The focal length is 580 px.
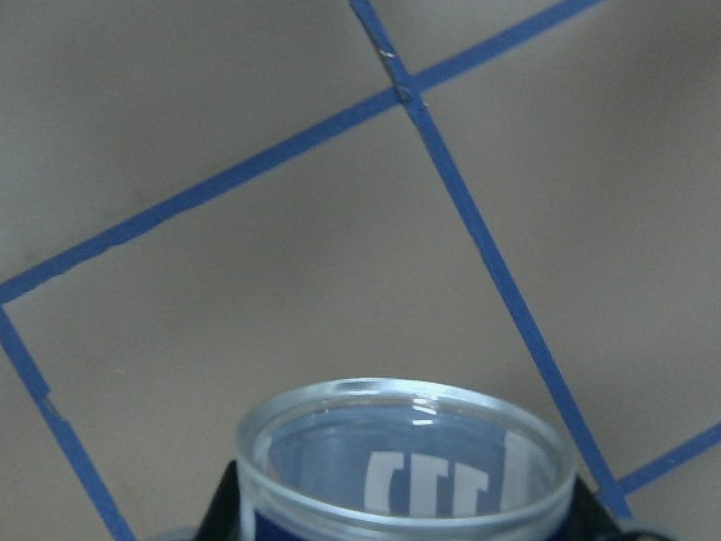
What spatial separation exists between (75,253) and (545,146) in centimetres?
24.9

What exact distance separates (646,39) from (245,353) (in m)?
0.27

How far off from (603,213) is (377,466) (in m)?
0.19

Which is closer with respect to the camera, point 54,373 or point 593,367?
point 54,373

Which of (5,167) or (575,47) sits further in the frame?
(575,47)

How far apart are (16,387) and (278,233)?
154mm

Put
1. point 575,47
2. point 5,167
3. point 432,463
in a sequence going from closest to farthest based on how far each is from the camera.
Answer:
point 432,463 < point 5,167 < point 575,47

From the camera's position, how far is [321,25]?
296 mm

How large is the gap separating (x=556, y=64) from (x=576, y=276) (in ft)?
0.37

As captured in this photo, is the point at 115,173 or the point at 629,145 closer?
the point at 115,173

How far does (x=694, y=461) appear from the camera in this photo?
1.058 ft

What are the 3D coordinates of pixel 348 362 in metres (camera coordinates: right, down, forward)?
(-0.006, 0.048, 0.304)

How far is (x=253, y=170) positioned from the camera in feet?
0.97

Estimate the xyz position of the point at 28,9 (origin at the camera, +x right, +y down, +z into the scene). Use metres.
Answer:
(-0.165, -0.129, 0.283)

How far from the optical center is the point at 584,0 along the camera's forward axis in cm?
30.7

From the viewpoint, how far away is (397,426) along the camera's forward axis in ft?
0.71

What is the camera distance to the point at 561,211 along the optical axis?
0.31 m

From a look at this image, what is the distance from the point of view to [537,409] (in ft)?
1.03

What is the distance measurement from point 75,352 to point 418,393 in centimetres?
18.1

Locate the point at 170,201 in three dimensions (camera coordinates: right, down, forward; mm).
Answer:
(-96, -35, 292)

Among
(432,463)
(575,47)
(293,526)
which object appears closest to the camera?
(293,526)

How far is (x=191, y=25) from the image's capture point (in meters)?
0.29

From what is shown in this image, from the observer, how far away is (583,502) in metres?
0.12
